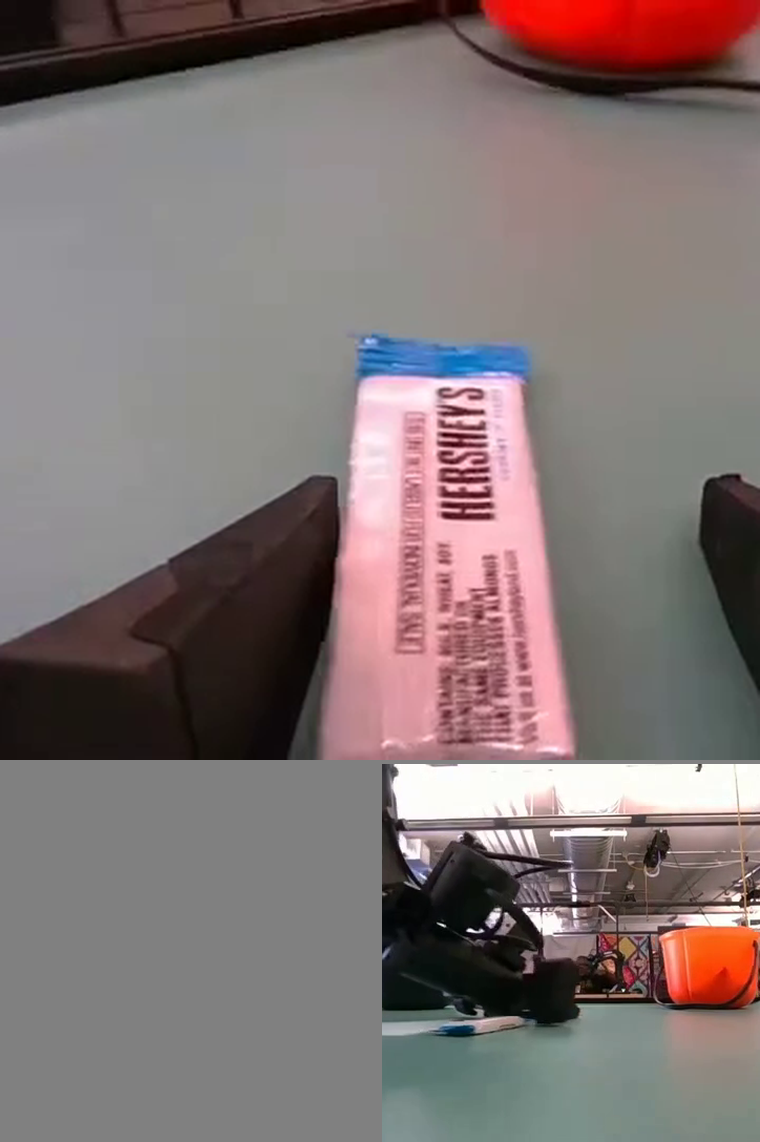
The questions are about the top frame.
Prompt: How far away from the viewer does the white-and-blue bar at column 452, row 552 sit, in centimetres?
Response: 9.6

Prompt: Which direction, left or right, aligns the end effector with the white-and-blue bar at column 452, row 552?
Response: left

